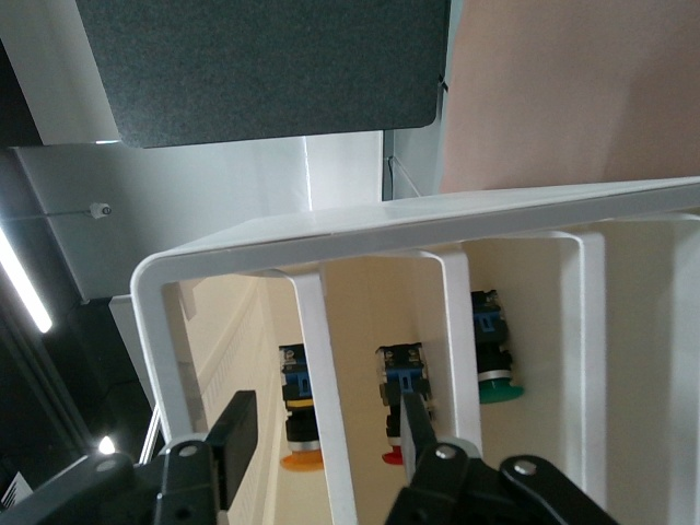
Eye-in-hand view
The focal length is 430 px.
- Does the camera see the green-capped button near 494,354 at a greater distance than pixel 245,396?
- Yes
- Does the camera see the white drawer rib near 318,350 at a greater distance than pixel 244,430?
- Yes
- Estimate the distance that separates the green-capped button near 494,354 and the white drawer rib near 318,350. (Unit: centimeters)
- Estimated: 16.4 centimeters.
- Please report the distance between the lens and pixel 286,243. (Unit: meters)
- 0.172 meters.
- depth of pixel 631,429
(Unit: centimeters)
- Around 27.9 centimeters.
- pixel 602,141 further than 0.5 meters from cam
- No
